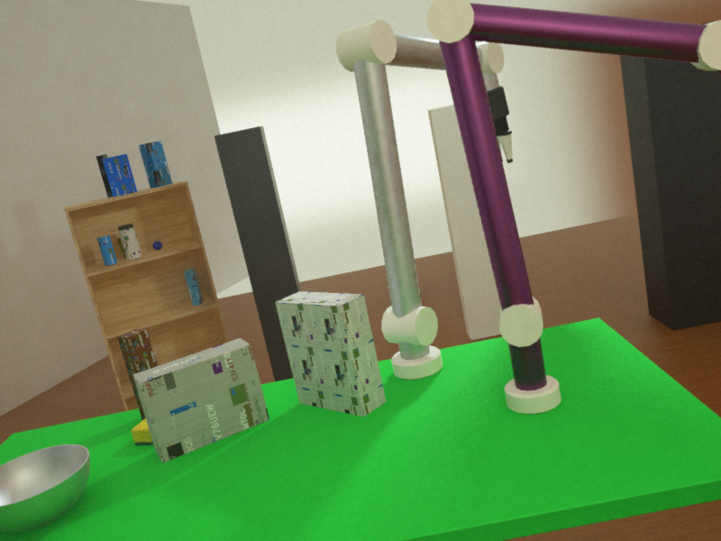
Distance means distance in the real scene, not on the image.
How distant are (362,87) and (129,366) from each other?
72.5 centimetres

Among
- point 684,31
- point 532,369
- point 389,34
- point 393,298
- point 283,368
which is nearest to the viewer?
point 684,31

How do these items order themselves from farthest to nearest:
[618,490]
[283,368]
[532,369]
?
[283,368]
[532,369]
[618,490]

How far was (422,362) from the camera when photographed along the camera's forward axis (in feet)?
4.34

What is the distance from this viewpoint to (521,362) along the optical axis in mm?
1095

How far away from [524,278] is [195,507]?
615 millimetres

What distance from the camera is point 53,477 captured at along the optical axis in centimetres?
116.8

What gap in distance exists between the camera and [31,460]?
3.835 ft

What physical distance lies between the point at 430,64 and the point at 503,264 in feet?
1.76

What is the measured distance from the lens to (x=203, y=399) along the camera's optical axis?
122.1cm

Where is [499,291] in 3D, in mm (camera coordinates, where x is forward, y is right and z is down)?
(1081, 221, 34)

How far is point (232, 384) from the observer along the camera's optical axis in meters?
1.24

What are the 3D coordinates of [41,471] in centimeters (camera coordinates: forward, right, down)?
(117.0, -54.8, 34.5)

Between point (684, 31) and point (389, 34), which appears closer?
point (684, 31)

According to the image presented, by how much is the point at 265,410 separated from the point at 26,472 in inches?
16.42

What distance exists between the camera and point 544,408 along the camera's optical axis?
1089mm

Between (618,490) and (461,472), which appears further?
(461,472)

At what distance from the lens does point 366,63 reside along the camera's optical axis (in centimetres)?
123.5

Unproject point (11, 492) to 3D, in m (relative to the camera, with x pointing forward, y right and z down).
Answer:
(1.137, -0.584, 0.372)

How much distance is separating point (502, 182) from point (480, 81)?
153mm

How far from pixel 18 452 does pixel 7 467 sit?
261 millimetres

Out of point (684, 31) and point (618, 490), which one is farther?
point (684, 31)

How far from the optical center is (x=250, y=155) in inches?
103.09
